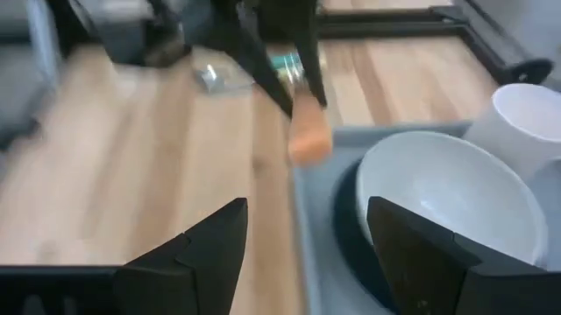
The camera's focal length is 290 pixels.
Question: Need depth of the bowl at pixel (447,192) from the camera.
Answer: 0.304 m

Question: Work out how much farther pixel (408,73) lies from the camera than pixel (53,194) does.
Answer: 0.142 m

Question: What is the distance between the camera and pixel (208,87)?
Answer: 0.466 m

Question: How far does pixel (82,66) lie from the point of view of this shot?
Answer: 0.503 m

